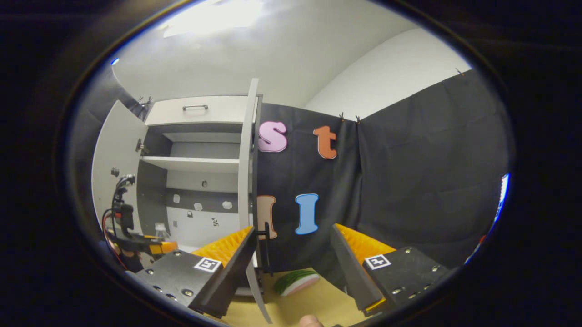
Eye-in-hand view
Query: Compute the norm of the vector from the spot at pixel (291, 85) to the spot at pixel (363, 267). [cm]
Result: distance from the spot at pixel (291, 85) to the spot at pixel (363, 267) is roughly 231.9 centimetres
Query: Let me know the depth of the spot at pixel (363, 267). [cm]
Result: Relative to the camera, the spot at pixel (363, 267) sits at a depth of 6.6 centimetres.
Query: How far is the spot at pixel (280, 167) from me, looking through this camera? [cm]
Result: From the viewpoint of this photo, the spot at pixel (280, 167) is 86.7 centimetres away.
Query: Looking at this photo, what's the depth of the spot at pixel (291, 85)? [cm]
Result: Relative to the camera, the spot at pixel (291, 85) sits at a depth of 186.8 centimetres.
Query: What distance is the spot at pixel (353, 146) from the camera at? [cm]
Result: Seen from the camera, the spot at pixel (353, 146) lies at a depth of 106.4 centimetres.
